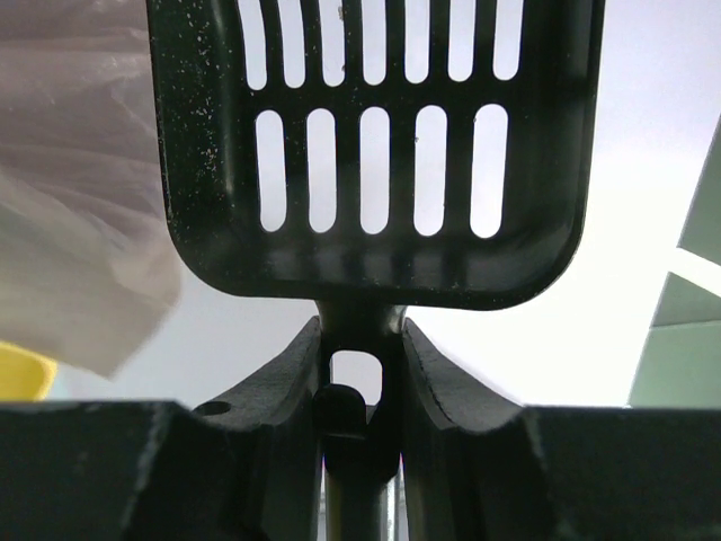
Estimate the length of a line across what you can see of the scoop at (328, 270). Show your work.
Real size ≈ 9.5 cm
Edge pixels: (193, 270), (562, 270)
Size in the image = 562 - 193 = 369 px
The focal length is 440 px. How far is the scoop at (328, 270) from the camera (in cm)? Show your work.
Depth = focal length * real size / size in the image = 440 * 9.5 / 369 = 11.3 cm
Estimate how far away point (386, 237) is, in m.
0.13
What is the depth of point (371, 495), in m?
0.11
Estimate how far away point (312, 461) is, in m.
0.10
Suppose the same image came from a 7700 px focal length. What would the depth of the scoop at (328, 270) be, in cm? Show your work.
Depth = focal length * real size / size in the image = 7700 * 9.5 / 369 = 198.2 cm
